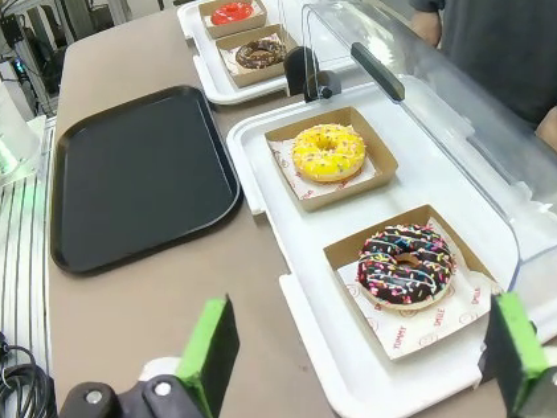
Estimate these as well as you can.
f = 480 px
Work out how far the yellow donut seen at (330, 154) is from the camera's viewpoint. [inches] 22.9 inches or so.
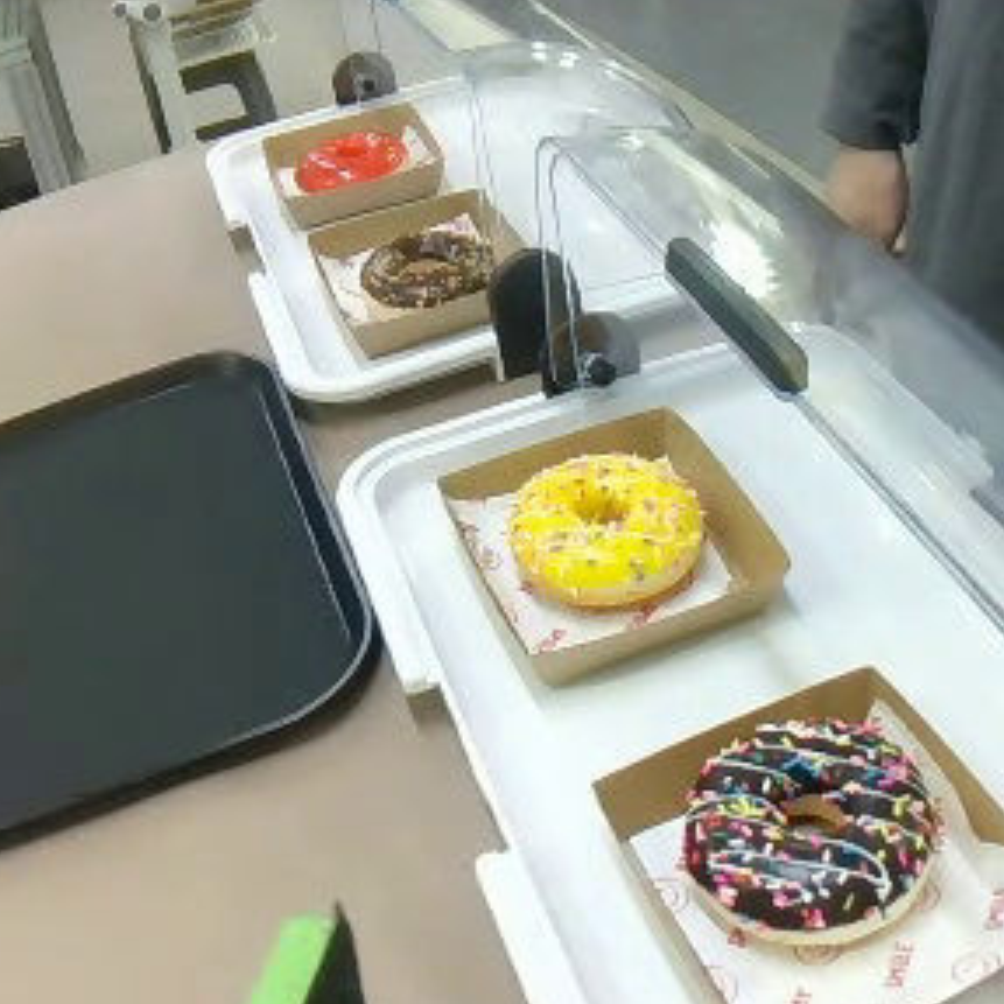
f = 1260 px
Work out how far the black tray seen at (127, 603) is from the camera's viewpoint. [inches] 24.6 inches or so.
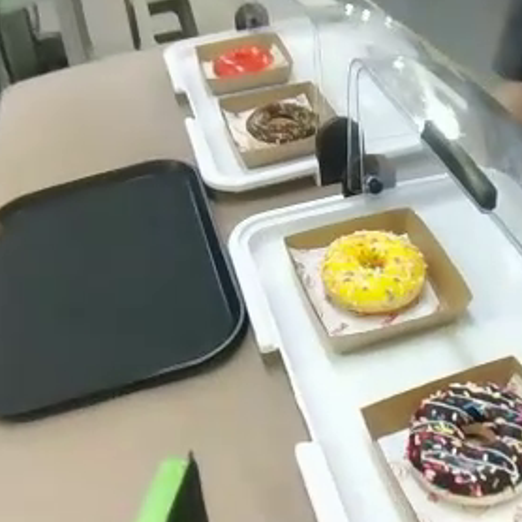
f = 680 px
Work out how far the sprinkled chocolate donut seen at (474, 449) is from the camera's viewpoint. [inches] 17.2 inches or so.
